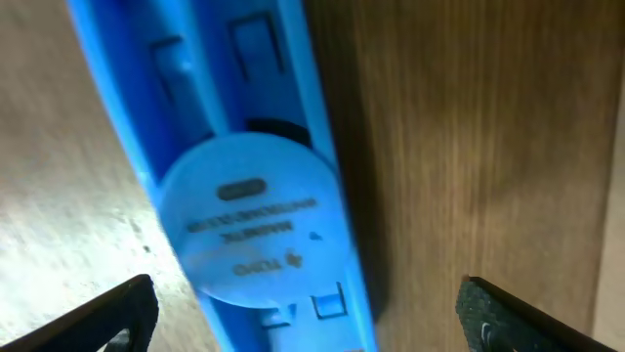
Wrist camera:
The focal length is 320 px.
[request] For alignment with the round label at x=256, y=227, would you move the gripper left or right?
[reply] left
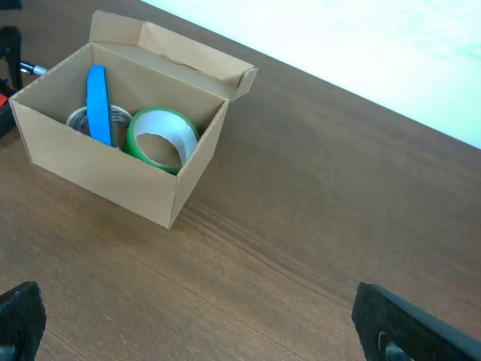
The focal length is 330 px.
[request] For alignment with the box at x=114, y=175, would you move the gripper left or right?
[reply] left
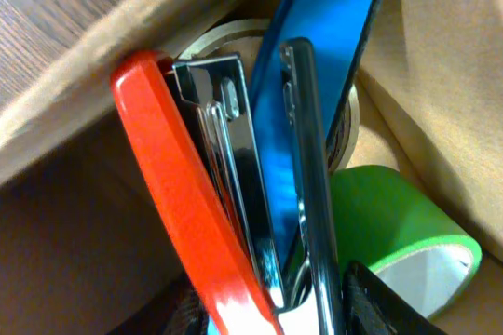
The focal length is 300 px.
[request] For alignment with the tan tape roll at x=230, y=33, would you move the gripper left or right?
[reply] left
